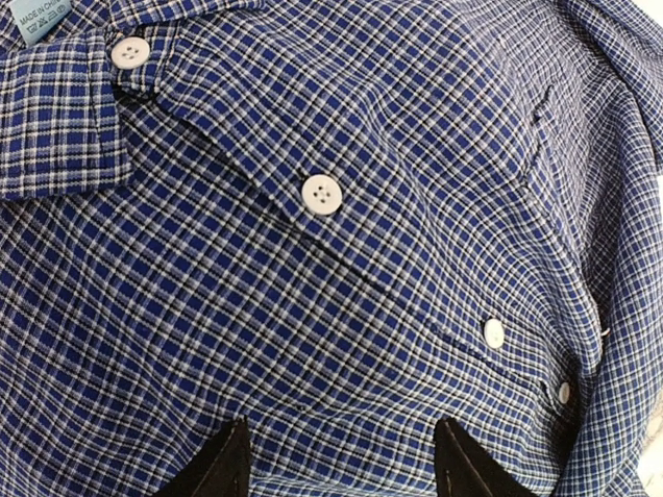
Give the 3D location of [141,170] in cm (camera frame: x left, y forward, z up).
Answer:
(4.9, 8.1, 2.0)

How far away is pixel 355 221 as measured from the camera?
0.098 m

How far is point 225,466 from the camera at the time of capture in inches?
2.82

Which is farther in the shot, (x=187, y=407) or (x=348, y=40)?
(x=348, y=40)

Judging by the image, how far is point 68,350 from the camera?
6.8 cm

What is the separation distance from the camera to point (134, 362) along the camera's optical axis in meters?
0.078

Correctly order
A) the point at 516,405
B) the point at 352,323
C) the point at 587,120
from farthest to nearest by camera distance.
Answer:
1. the point at 587,120
2. the point at 516,405
3. the point at 352,323

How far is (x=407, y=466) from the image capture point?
0.098m

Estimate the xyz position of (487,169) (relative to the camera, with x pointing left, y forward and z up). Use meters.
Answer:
(-0.052, 0.107, 0.027)

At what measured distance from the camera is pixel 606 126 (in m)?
0.165

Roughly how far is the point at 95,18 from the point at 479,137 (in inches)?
5.04

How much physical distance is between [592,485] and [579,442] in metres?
0.026

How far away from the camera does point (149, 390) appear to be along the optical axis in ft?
0.264

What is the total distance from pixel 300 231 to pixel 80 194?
0.195ft

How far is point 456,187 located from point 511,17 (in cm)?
11.8

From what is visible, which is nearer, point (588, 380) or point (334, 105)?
point (334, 105)

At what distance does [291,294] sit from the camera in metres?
0.093

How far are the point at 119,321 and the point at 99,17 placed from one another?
90 mm

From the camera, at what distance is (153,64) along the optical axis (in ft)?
0.262

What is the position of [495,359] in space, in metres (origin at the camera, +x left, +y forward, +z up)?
(-0.062, 0.119, -0.042)

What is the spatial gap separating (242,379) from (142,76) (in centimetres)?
8.6

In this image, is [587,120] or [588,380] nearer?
[588,380]

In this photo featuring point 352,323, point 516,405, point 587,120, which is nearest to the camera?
point 352,323
